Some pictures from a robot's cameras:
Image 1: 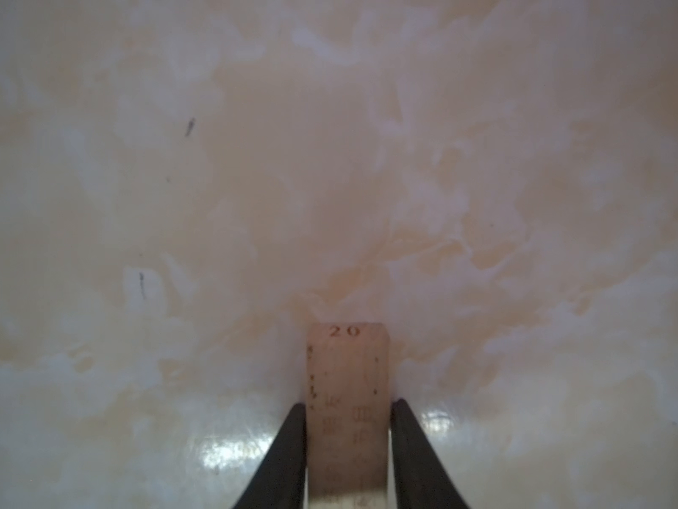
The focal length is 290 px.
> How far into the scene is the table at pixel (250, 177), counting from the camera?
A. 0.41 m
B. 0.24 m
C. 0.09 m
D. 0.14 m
C.
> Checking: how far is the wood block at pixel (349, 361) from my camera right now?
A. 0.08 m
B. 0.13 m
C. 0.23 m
A.
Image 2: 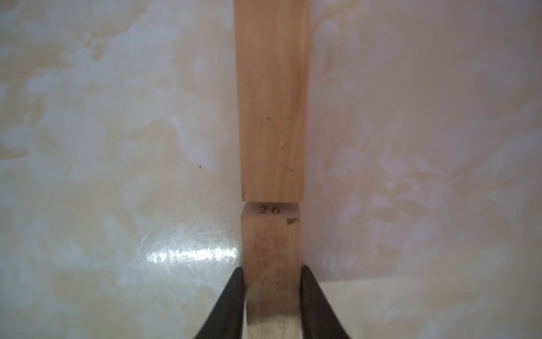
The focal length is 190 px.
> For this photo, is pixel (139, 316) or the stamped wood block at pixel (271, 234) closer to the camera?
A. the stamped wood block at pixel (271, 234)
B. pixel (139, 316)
A.
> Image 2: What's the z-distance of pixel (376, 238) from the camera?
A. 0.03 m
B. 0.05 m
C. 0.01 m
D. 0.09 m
D.
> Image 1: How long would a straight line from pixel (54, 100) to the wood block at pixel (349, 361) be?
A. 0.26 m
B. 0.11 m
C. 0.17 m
B.
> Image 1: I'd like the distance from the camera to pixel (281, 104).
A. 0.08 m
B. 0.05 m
A.
